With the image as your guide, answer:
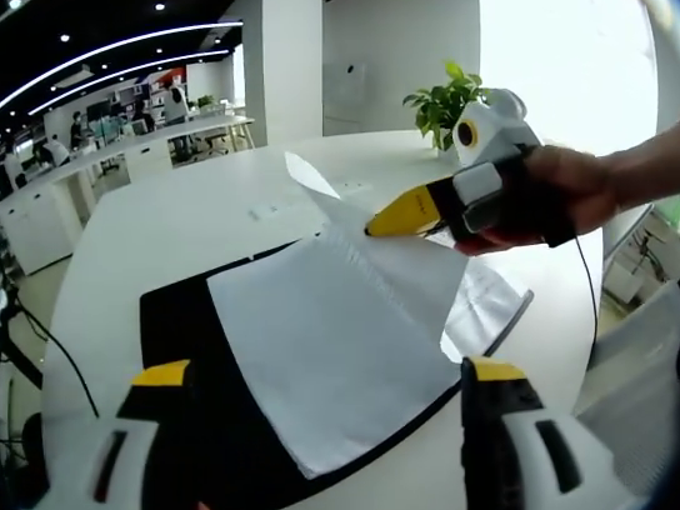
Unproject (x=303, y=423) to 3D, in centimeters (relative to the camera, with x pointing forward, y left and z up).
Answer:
(19.4, 3.0, -14.7)

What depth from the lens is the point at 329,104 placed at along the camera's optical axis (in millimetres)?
3248

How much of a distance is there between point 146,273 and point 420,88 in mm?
2862

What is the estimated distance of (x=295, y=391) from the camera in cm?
22.0

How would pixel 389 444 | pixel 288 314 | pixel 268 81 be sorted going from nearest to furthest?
pixel 389 444
pixel 288 314
pixel 268 81

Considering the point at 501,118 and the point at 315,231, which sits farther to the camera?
the point at 315,231

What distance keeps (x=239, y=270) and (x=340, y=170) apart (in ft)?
1.553

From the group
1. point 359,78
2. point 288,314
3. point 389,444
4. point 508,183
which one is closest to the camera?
point 508,183

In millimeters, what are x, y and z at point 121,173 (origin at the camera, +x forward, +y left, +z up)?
(3254, 3789, 1390)

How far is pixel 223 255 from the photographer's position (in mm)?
390

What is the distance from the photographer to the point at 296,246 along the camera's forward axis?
0.402 m

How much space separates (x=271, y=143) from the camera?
2655 mm

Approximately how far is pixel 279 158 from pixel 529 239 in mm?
836

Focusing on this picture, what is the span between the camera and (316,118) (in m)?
2.829

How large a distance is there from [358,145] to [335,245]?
0.756 meters

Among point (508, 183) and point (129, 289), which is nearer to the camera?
point (508, 183)

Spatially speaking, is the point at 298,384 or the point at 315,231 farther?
the point at 315,231

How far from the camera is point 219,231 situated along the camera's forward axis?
450 millimetres

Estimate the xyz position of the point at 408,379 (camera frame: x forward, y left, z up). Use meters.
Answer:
(0.228, -0.066, -0.120)

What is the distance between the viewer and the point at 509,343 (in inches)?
10.17

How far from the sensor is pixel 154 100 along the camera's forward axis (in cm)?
314.7

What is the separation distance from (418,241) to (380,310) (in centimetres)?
14.7

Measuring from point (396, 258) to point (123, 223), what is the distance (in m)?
0.652
